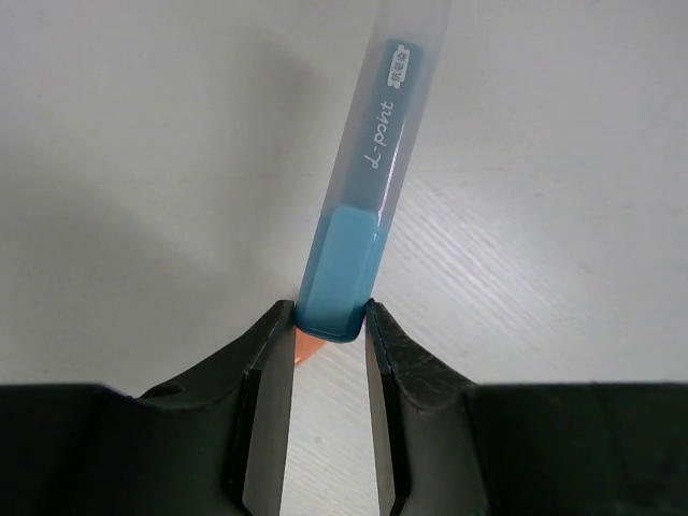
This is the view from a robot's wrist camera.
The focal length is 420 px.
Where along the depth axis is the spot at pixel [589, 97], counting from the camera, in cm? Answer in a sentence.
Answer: In camera coordinates, the spot at pixel [589, 97] has a depth of 23.6 cm.
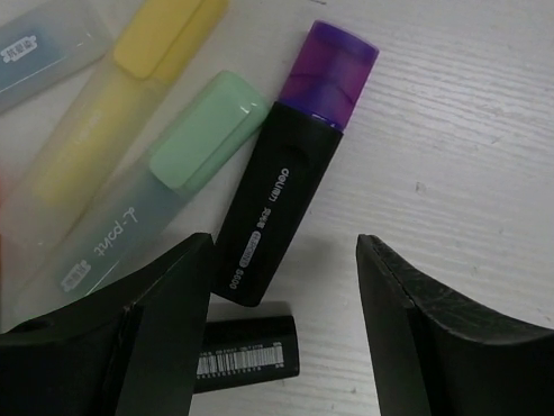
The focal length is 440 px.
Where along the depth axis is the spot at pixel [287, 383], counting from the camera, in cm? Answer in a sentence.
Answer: In camera coordinates, the spot at pixel [287, 383] has a depth of 18.0 cm.
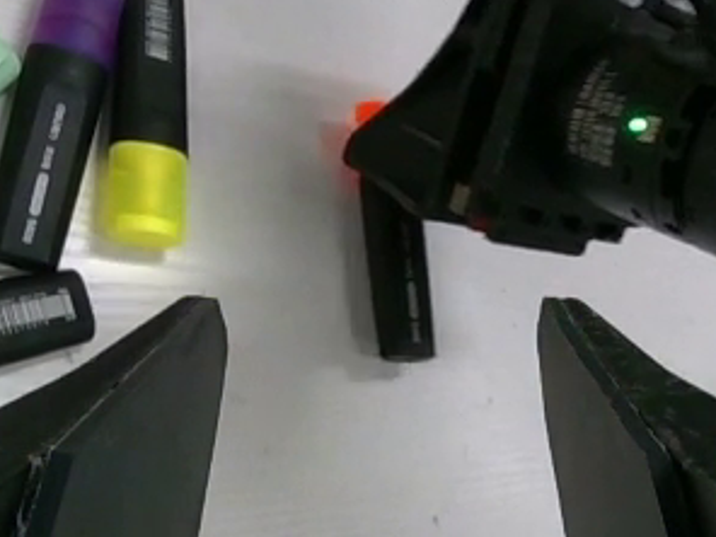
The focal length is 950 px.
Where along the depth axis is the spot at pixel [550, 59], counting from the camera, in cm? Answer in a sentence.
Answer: In camera coordinates, the spot at pixel [550, 59] has a depth of 28.4 cm.
